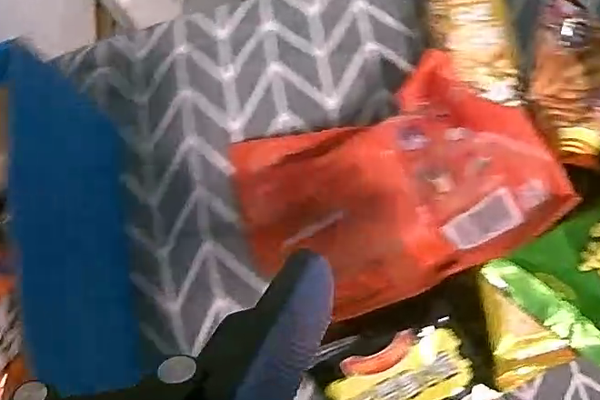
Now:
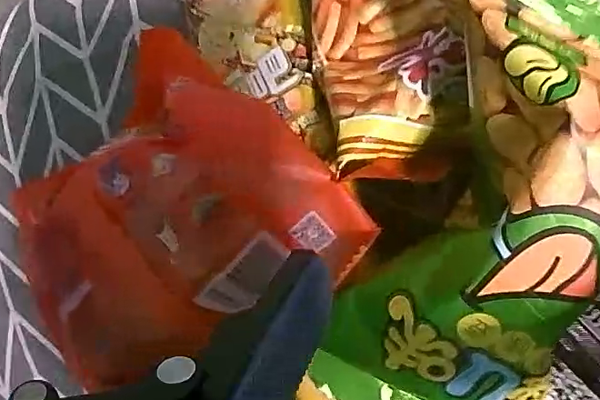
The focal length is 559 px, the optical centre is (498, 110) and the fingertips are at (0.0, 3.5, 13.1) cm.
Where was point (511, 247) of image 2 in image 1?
out of view
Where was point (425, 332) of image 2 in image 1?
out of view
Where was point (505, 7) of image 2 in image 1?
out of view
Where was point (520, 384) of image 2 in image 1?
out of view
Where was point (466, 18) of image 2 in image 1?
out of view
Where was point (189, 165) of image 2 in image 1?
[474, 136]
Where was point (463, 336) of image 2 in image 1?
out of view
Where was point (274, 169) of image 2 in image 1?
[523, 148]
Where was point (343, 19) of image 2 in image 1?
[555, 72]
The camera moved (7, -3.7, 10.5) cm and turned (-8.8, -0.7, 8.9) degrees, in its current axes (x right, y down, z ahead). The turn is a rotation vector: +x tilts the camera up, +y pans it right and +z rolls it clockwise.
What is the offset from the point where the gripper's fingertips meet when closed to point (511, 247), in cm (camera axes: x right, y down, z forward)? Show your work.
In image 1: out of view, so can't triangulate
Depth ~ 10.6 cm
Right of the camera = (x - centre x) * depth / focal length = (511 - 498) * 10.6 / 559 = 0.2 cm
Down from the camera = (y - centre y) * depth / focal length = (247 - 110) * 10.6 / 559 = 2.6 cm
Offset = (right, down, depth) - fingertips = (0.2, 2.6, 10.6) - (0.0, 3.5, 13.1) = (0.2, -0.9, -2.5) cm
Is that point where the fingertips would close? maybe
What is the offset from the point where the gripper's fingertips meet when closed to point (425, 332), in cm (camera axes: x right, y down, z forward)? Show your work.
In image 1: out of view, so can't triangulate
Depth ~ 11.5 cm
Right of the camera ~ -1.6 cm
Down from the camera ~ 4.8 cm
Offset = (right, down, depth) - fingertips = (-1.6, 4.8, 11.5) - (0.0, 3.5, 13.1) = (-1.6, 1.3, -1.6) cm
Is that point where the fingertips would close? yes
